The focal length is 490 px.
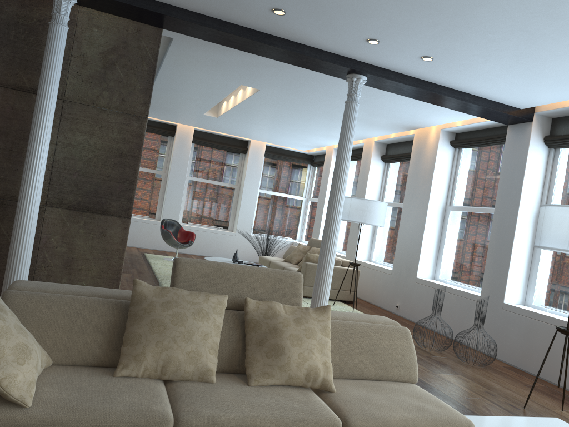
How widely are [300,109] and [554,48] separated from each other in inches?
169

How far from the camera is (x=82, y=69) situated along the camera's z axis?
15.3ft

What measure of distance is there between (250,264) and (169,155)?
5.07 meters

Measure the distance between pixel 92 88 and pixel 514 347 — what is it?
210 inches

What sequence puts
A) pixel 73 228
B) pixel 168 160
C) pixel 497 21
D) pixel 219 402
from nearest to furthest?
pixel 219 402 → pixel 497 21 → pixel 73 228 → pixel 168 160

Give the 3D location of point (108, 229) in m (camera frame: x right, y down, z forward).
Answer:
(-1.71, 0.15, 4.80)

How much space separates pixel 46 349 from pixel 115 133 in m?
2.87

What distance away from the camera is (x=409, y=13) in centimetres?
385

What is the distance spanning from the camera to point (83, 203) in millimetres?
4714

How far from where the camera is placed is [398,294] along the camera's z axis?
8.01 meters

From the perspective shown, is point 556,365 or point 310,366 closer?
point 310,366

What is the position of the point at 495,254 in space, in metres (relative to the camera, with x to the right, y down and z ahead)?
(2.65, 0.52, 6.17)

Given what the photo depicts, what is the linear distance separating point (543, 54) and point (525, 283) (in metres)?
2.97

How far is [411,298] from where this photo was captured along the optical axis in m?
7.66

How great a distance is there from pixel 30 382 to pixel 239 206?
10.4m

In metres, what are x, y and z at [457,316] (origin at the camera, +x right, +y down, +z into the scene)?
(2.33, 1.38, 6.64)

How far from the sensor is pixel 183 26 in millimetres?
4701

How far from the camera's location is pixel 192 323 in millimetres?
2487

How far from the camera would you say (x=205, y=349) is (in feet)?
8.14

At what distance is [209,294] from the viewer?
2666 millimetres

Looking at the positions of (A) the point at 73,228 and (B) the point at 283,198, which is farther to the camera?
(B) the point at 283,198

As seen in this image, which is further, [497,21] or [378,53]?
[378,53]

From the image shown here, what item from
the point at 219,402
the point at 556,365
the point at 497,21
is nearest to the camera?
the point at 219,402
